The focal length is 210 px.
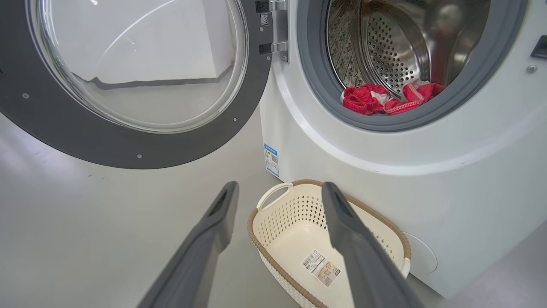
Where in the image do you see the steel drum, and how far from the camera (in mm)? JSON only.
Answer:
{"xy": [384, 47], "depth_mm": 612}

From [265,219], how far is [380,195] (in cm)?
25.2

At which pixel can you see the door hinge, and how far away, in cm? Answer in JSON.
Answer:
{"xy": [279, 48], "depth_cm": 45.0}

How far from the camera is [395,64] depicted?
61.7 cm

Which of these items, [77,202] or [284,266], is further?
[77,202]

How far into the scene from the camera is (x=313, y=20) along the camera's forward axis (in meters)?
0.409

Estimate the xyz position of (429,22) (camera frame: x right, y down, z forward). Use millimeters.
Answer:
(412, -339, 523)

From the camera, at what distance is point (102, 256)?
51.5cm

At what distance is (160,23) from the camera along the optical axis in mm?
343

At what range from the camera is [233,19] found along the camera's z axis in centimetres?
38.2

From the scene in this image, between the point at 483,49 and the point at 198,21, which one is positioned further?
the point at 198,21

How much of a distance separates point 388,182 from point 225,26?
418mm

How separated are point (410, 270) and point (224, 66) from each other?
1.867 feet

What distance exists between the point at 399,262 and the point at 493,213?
15.9cm

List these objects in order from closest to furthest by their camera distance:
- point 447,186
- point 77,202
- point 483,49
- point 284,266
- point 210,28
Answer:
point 483,49, point 447,186, point 210,28, point 284,266, point 77,202

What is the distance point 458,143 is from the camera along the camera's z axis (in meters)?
0.286

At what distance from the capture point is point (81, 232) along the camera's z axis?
0.575 m

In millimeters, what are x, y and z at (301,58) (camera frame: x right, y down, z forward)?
(64, -202, 444)

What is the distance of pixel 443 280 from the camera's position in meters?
0.372
